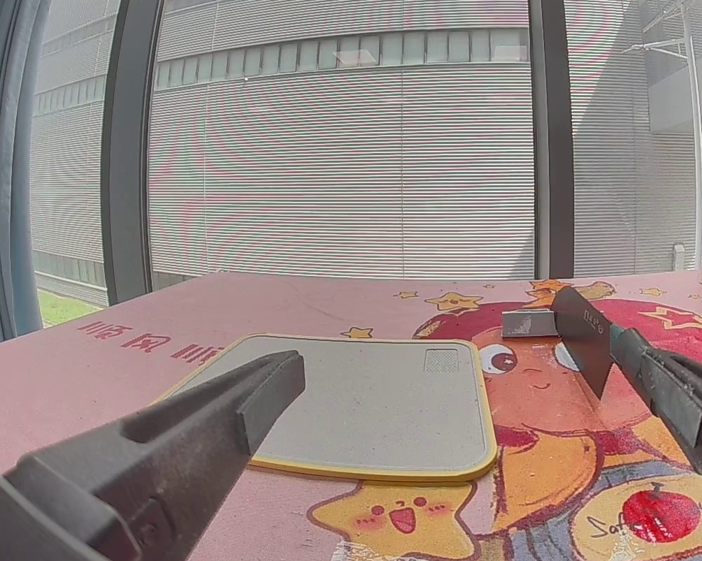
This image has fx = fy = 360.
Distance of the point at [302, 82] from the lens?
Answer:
Roughly 983 mm from the viewpoint.
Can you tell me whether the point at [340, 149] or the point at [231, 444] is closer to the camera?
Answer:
The point at [231, 444].
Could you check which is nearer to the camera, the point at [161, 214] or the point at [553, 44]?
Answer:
the point at [553, 44]
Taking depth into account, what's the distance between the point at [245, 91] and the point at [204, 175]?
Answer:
It comes to 303 mm.
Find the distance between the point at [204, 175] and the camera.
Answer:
Estimated at 1165 mm.
